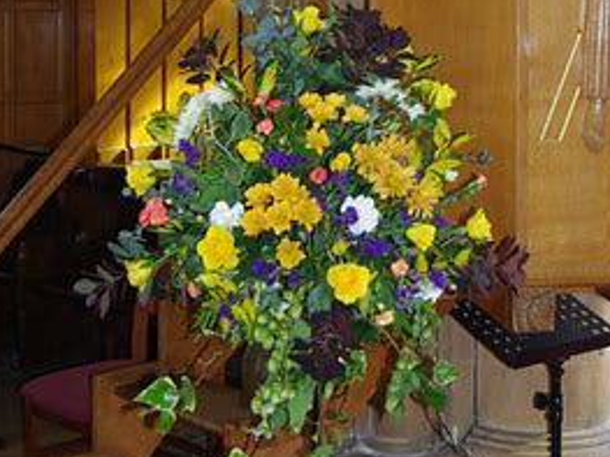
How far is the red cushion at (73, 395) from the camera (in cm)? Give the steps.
Opposite edges: (26, 418), (115, 365)
True size: about 27.2 cm
Size in pixels = sqrt((115 - 26)^2 + (418 - 365)^2) = 104 px
Focal length: about 1500 px
Depth = focal length * true size / size in pixels = 1500 * 27.2 / 104 = 392.3 cm
